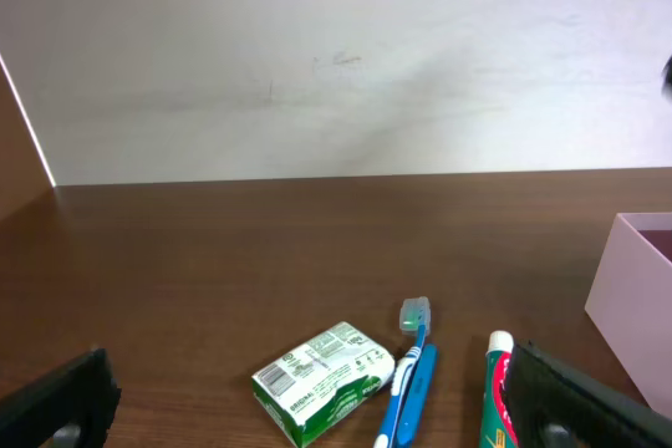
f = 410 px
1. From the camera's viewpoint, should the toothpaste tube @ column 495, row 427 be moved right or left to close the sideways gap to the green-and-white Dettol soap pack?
left
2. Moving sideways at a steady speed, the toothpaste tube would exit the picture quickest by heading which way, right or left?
right
